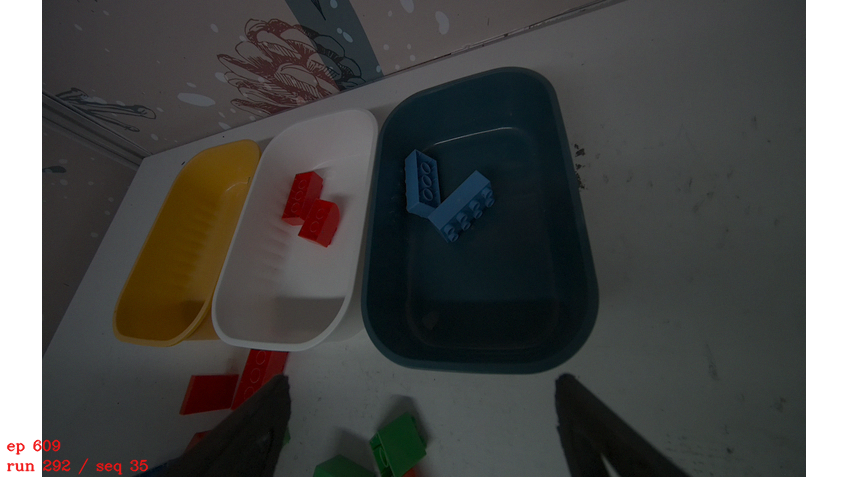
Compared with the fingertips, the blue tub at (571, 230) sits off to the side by 0.107 metres to the right.
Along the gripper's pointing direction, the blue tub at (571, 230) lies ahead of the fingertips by 0.107 metres.
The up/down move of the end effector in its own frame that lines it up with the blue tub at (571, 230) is 0.005 metres up.
